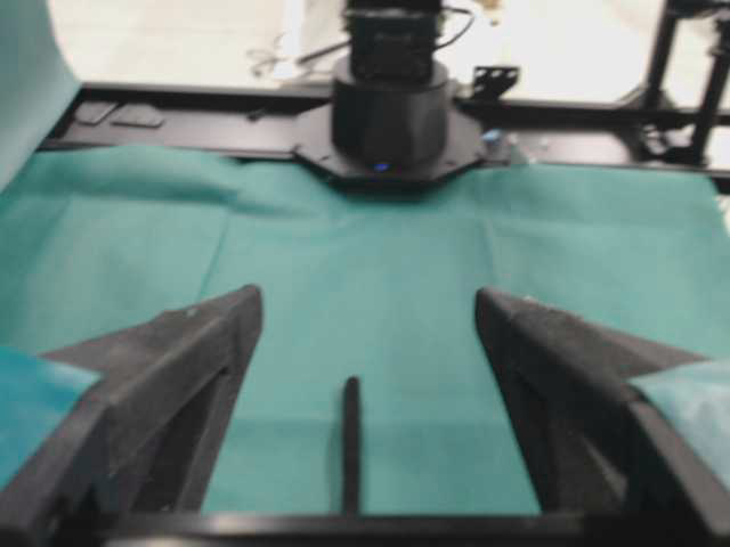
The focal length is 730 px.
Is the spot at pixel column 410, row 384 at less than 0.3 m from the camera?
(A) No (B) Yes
A

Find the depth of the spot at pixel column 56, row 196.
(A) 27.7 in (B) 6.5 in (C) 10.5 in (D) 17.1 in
A

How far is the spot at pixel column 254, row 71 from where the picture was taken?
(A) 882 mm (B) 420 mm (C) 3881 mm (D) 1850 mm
D

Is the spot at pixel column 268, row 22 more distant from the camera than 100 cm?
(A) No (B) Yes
B

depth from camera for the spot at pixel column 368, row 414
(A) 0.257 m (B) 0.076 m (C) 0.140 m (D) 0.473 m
D

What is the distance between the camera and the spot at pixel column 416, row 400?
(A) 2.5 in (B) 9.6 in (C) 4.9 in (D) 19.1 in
D

